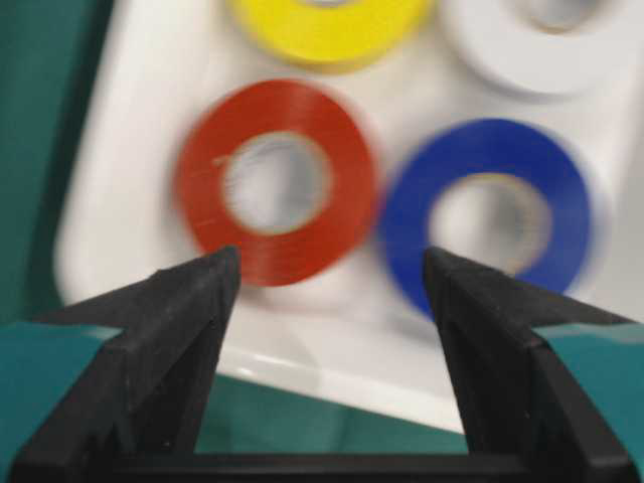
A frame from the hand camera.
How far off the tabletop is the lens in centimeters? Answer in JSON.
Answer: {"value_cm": 24.4}
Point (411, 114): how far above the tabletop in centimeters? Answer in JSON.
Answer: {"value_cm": 0.0}
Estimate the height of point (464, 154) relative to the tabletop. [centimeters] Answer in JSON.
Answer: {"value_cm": 1.8}
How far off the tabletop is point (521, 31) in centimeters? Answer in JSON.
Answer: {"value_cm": 1.7}
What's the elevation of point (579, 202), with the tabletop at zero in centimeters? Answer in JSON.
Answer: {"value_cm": 1.8}
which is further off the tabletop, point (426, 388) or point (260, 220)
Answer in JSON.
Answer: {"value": "point (426, 388)"}
